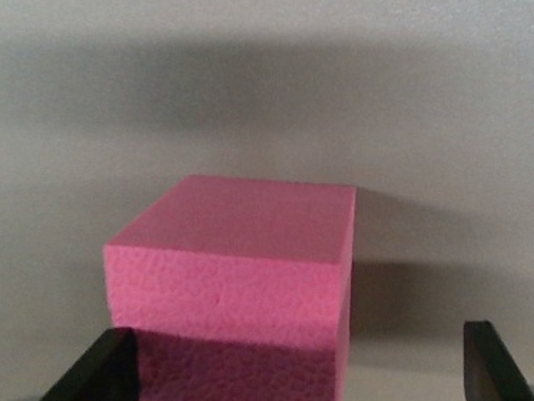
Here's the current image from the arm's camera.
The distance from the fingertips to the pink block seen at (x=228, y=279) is 41 mm.
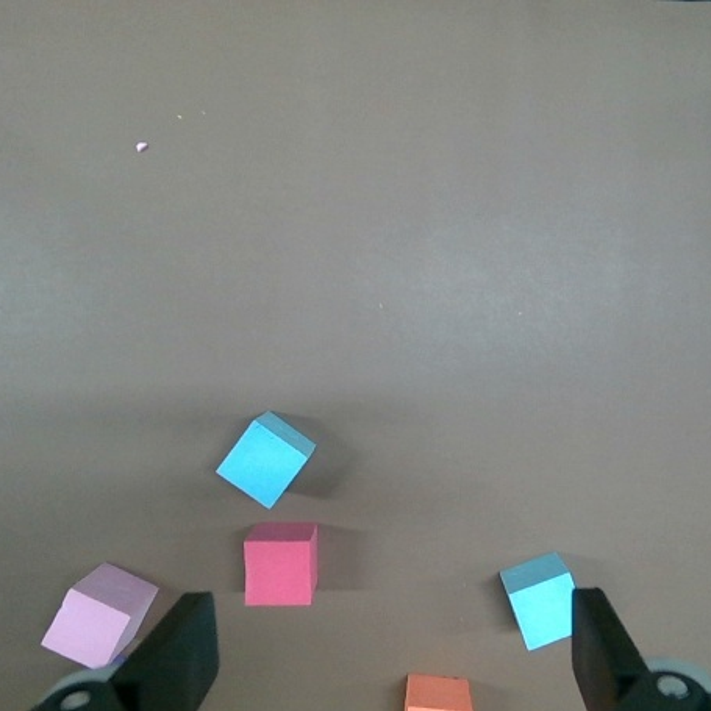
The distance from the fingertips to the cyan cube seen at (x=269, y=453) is 396 mm.
